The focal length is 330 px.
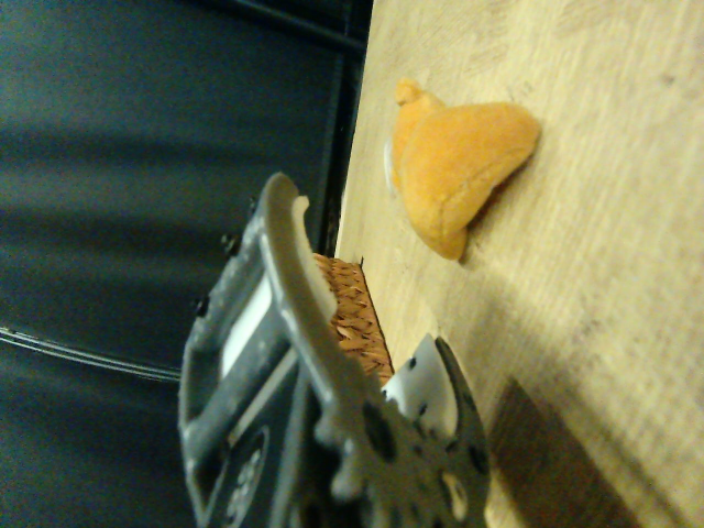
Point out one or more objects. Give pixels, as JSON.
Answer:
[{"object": "toy", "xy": [462, 165]}, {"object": "basket", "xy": [352, 314]}]

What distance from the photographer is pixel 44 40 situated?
20.83 inches
